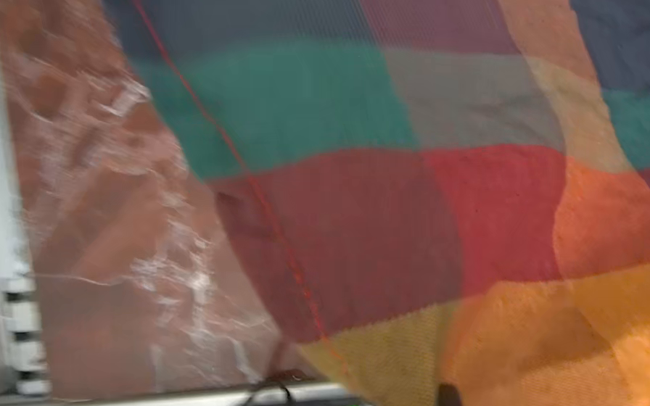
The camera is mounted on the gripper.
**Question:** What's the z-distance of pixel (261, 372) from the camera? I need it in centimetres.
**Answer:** approx. 39.3 centimetres

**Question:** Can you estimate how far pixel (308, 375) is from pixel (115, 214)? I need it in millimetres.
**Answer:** approx. 179 millimetres

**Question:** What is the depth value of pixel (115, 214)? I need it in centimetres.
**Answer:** approx. 40.4 centimetres

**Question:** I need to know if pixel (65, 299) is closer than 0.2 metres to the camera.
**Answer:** no

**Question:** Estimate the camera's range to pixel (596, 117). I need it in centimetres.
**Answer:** approx. 25.0 centimetres

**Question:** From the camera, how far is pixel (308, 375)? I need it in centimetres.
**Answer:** approx. 38.3 centimetres

